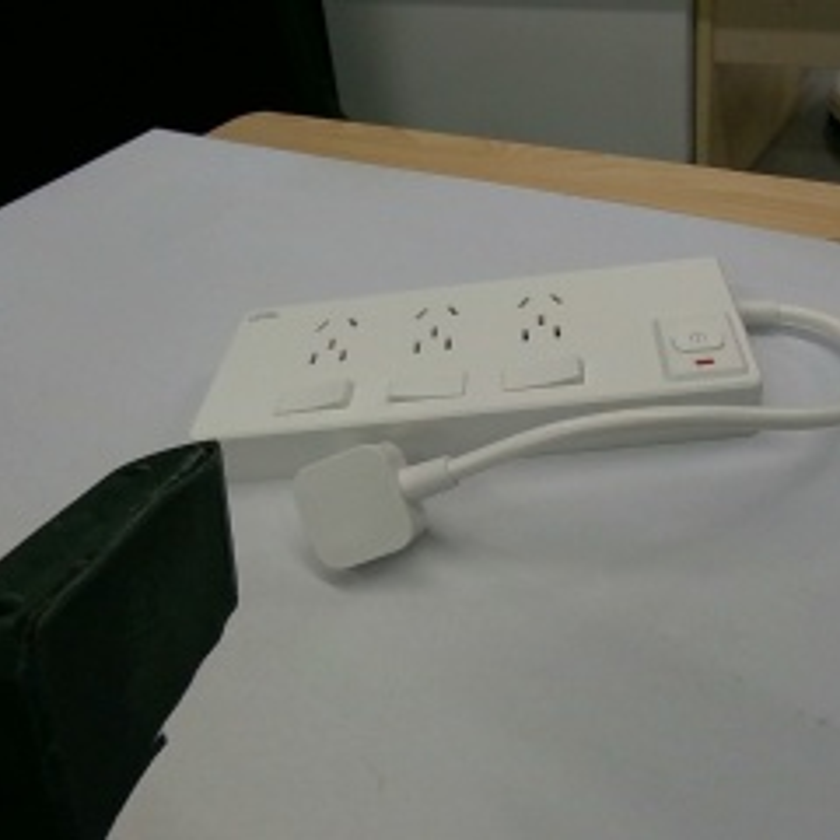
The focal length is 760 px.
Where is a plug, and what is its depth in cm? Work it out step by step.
Position in the image: (362, 516)
Opposite edges: (340, 452), (376, 558)
Size in pixels = sqrt((376 - 340)^2 + (558 - 452)^2) = 112 px
True size ≈ 3.6 cm
Distance from the camera = focal length * true size / size in pixels = 760 * 3.6 / 112 = 24.4 cm
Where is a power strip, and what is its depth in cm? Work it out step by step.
Position in the image: (428, 369)
Opposite edges: (203, 403), (740, 327)
Size in pixels = sqrt((740 - 203)^2 + (403 - 327)^2) = 542 px
True size ≈ 21.1 cm
Distance from the camera = focal length * true size / size in pixels = 760 * 21.1 / 542 = 29.6 cm
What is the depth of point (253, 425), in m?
0.29
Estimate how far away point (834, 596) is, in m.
0.22
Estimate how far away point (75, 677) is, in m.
0.06
